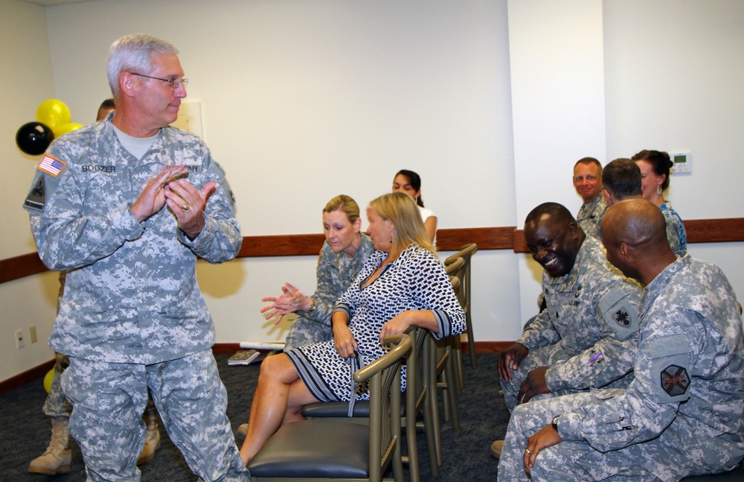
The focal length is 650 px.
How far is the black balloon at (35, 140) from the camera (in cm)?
450.8
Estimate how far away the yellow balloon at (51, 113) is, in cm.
479.7
